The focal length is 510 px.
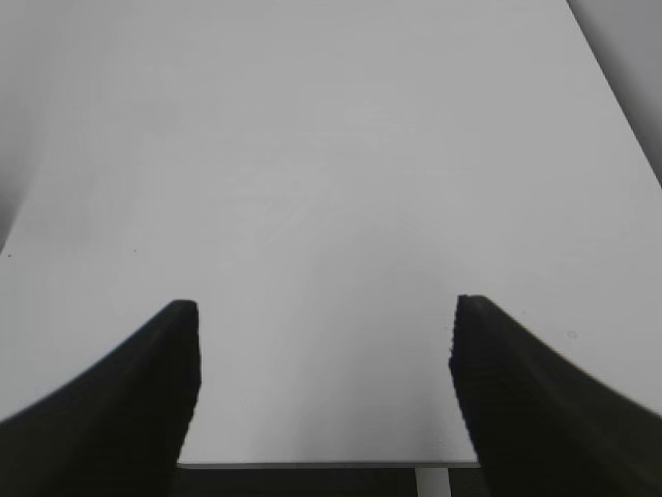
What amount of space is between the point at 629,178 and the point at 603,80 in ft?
0.46

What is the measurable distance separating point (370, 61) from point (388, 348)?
1.090 feet

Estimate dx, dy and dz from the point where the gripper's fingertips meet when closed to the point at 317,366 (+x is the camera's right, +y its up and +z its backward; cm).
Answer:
(-1.0, -7.0, -23.6)

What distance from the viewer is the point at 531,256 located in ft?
1.35

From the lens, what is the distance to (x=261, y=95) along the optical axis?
0.52 m

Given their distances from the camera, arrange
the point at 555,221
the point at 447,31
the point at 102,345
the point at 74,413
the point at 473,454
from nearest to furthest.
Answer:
the point at 74,413 → the point at 473,454 → the point at 102,345 → the point at 555,221 → the point at 447,31

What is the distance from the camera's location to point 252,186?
45.2 centimetres

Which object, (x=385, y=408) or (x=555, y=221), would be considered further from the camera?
(x=555, y=221)

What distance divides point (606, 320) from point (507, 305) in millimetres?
72

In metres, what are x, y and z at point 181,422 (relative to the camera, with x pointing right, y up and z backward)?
(-0.032, -0.041, -0.107)

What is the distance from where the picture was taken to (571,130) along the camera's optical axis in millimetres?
499

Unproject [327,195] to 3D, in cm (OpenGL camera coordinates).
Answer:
(-0.5, 3.0, -44.8)

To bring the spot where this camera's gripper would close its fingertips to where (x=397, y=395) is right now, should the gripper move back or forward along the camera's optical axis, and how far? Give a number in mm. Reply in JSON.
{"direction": "forward", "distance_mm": 225}

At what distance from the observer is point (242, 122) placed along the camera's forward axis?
1.640 feet

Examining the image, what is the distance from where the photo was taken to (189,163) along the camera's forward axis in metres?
0.47

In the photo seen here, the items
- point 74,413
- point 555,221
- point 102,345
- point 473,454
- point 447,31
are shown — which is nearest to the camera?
point 74,413

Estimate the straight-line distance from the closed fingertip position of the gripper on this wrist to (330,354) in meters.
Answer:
0.25

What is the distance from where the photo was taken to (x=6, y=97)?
51.5 cm

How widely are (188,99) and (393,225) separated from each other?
0.827 ft

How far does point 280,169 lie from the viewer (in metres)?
0.47

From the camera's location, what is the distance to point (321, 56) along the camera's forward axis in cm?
56.3

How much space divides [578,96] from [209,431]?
0.47 meters

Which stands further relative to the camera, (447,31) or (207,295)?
(447,31)

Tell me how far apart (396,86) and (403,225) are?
0.594 feet

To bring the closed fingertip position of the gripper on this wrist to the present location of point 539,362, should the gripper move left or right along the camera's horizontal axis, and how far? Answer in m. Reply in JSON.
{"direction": "right", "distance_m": 0.036}

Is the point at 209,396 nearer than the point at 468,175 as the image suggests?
Yes

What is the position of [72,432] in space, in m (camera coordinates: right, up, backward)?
(-0.035, -0.028, -0.070)
